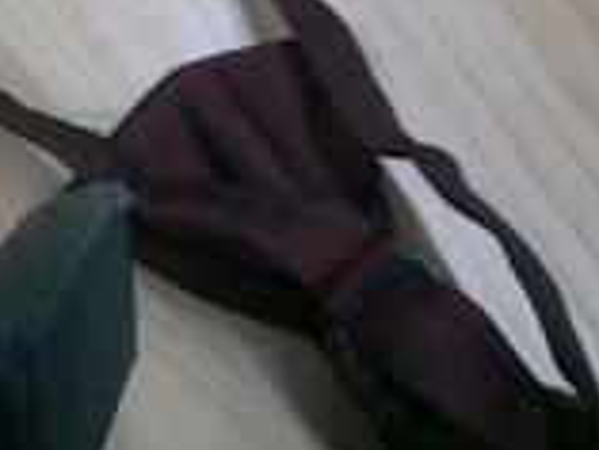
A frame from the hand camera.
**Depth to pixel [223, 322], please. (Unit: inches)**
5.7 in

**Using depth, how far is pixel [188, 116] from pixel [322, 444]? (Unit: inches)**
2.5 in

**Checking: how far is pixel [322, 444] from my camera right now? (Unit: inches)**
5.5 in

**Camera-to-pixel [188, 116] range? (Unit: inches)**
6.0 in

